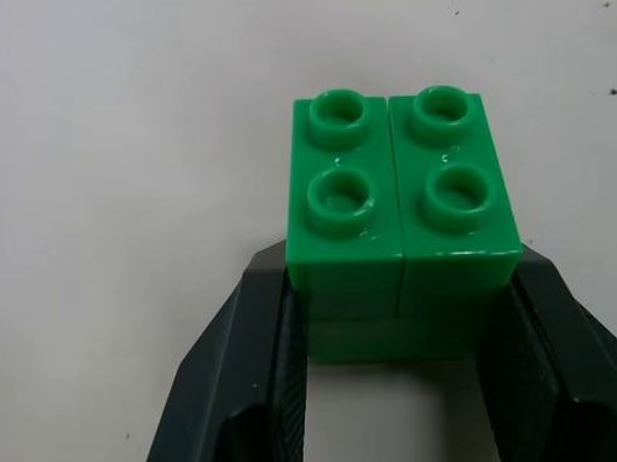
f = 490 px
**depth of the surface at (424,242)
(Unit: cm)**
6.9

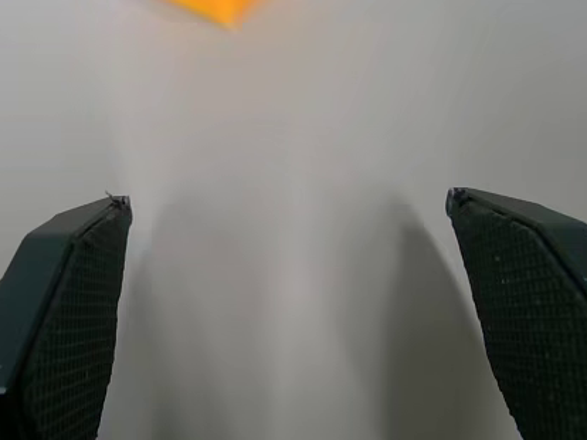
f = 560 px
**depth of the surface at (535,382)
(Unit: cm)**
7.6

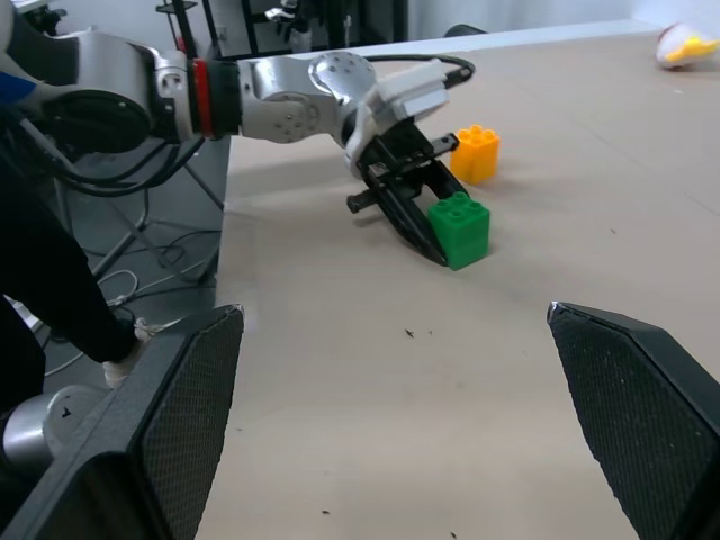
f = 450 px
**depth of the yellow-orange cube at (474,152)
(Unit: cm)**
37.9

